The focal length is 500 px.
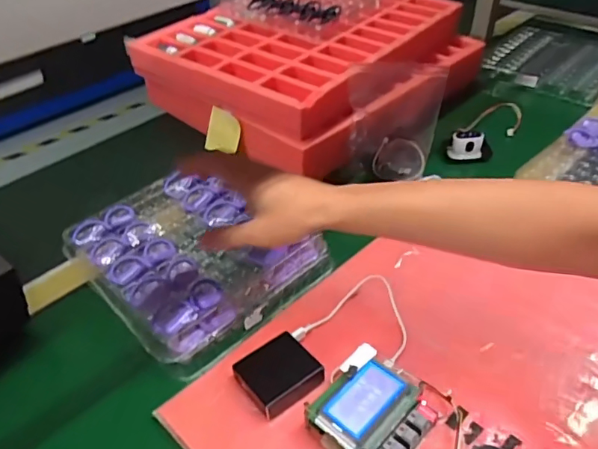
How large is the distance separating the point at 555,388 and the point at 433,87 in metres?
0.44

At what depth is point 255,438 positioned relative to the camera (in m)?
0.49

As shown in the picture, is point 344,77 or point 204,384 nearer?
point 204,384

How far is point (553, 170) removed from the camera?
790mm

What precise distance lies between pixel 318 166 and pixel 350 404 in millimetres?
418

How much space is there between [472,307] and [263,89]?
429 millimetres

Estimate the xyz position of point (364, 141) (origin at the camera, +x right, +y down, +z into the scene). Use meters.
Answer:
(0.103, -0.131, 0.806)

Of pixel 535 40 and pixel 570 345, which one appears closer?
pixel 570 345

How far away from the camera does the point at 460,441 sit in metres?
0.48

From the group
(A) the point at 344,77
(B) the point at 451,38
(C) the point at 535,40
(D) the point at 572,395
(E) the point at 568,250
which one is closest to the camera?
(E) the point at 568,250

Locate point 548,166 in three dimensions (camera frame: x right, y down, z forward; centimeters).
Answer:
(38.5, -9.0, 79.4)

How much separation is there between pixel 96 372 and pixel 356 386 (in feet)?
0.99

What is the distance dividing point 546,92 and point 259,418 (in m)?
0.84

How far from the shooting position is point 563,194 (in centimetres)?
43.5

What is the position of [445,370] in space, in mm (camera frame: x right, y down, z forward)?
(155, 155, 540)

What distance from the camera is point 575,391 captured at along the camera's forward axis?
0.52 meters

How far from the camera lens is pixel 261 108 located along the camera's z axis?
771mm

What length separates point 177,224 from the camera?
676 millimetres

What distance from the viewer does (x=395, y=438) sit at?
17.90 inches

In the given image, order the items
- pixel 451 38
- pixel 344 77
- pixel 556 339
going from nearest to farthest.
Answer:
pixel 556 339 < pixel 344 77 < pixel 451 38

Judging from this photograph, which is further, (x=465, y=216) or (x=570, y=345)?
(x=570, y=345)

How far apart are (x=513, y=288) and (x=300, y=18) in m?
0.60

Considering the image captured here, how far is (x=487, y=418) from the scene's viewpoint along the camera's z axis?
1.636 ft
